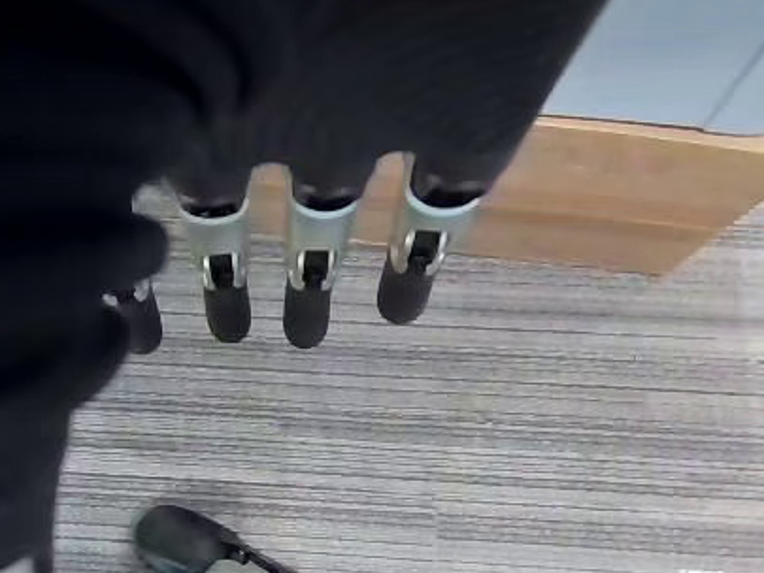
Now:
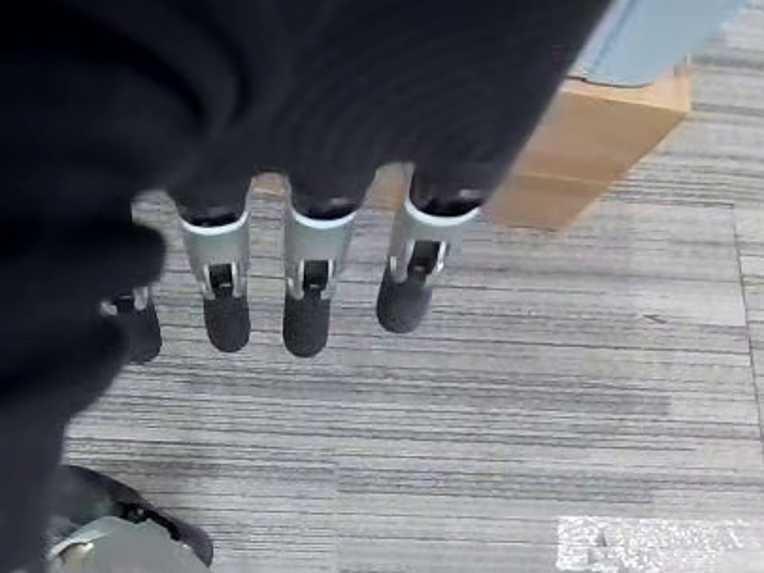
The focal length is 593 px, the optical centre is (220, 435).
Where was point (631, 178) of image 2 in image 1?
[737, 223]
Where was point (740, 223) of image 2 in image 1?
out of view
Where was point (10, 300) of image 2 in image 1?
on the gripper
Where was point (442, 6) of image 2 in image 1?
on the gripper
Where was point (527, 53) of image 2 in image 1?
on the gripper
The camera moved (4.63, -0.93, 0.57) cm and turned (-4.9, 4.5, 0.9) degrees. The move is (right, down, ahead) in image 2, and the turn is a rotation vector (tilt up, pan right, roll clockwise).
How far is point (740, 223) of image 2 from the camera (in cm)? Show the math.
Same point in image 1: out of view, so can't triangulate
Estimated depth: about 57.7 cm
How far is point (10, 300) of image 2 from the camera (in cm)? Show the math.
Same point in image 1: it moves with the camera, so can't triangulate
Estimated depth: about 7.4 cm
